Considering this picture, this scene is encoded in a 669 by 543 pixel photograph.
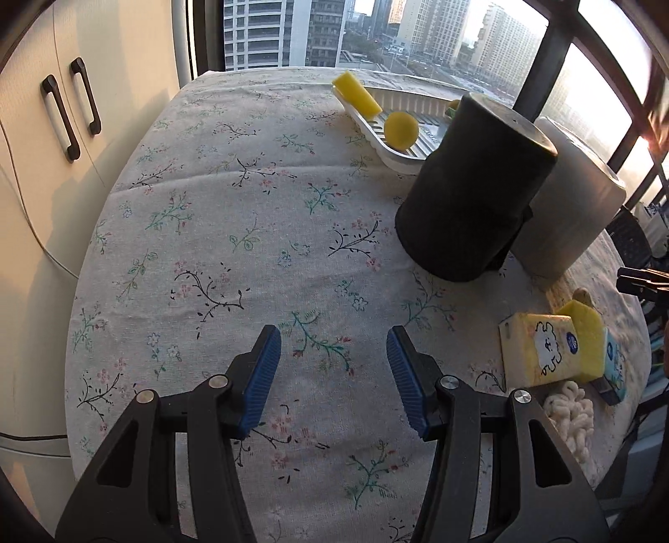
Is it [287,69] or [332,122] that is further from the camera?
[287,69]

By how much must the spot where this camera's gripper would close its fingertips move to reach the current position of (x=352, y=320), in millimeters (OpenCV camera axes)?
(12, -3, 20)

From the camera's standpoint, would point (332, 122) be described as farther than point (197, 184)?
Yes

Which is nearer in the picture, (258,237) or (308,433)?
(308,433)

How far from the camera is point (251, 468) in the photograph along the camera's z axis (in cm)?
9.8

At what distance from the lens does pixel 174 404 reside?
0.07 m

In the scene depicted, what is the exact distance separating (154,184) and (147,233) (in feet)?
0.21

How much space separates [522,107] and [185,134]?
110.1 centimetres

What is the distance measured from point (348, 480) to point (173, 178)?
0.881ft

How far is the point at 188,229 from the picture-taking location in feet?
0.56

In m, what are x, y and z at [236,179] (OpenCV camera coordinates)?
(-0.082, -0.076, 0.203)

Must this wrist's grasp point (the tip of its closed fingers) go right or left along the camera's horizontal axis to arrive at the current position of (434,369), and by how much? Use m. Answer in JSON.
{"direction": "right", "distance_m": 0.038}

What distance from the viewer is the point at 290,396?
12.3cm

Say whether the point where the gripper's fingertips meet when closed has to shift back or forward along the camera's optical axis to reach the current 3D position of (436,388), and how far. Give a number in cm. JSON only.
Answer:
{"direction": "back", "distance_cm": 5.6}

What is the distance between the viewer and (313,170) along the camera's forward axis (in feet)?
0.72

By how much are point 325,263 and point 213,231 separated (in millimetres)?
85

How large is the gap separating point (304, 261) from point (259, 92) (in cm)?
31.8

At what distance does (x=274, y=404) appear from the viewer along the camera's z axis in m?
0.12

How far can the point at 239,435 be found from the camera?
0.06 meters

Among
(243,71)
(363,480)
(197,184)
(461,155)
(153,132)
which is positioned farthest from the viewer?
(243,71)

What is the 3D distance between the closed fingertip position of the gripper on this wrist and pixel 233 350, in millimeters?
56

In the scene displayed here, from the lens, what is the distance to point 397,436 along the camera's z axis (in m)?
0.12

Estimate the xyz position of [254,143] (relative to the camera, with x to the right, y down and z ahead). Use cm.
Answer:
(-8.1, -12.8, 23.7)

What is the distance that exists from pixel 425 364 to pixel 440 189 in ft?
0.34

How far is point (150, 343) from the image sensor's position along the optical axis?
0.405 ft

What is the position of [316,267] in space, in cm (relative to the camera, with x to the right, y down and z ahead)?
(-1.0, 0.0, 16.7)

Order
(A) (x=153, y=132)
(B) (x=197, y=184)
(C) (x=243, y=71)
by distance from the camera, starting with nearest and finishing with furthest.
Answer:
(B) (x=197, y=184), (A) (x=153, y=132), (C) (x=243, y=71)
